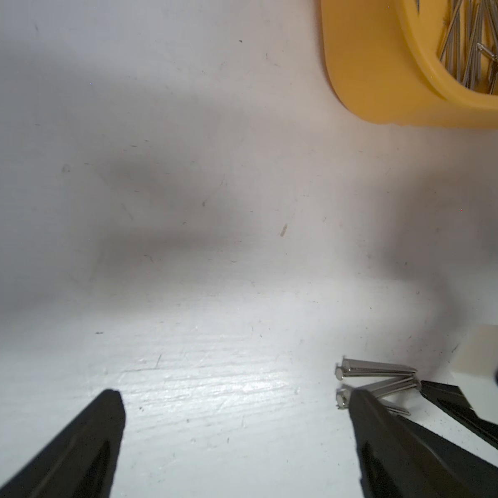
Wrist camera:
Operator question: how far should I jog the arm left/right and up/down to center on the shallow yellow plastic tub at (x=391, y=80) (inches)? Use signs: + is right and down. [2.9, -3.7]
From the tips of the fingers, how far forward along the approach axis is the shallow yellow plastic tub (inches)? 3.6
